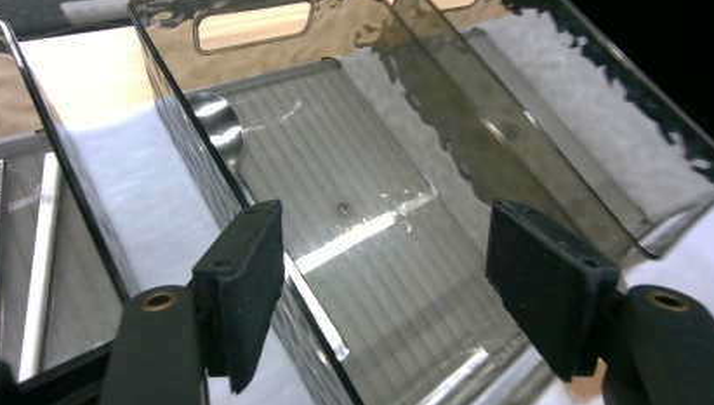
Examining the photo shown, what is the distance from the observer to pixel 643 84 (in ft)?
1.009

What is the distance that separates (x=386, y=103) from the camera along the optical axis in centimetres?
29.3

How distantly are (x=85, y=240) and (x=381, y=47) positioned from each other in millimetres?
225

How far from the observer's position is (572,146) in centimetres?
35.7

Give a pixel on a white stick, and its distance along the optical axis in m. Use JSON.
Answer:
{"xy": [42, 252], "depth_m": 0.185}

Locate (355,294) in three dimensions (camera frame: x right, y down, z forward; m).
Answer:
(-0.001, 0.055, 0.227)

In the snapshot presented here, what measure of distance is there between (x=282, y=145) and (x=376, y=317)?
131 mm

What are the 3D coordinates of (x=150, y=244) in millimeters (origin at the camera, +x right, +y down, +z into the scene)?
(-116, 23, 209)

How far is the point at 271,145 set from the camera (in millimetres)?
260

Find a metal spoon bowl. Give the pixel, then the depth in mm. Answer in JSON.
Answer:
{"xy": [216, 122], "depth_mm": 230}

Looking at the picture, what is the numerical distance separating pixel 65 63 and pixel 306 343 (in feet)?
0.806

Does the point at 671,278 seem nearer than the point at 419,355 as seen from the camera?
No

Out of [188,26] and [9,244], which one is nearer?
[9,244]

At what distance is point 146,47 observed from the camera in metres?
0.181

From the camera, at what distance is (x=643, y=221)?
33.0 centimetres

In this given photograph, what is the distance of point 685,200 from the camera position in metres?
0.305

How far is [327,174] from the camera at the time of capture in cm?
26.2

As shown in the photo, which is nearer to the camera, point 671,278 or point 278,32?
point 278,32

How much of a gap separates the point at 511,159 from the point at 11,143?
0.286 m
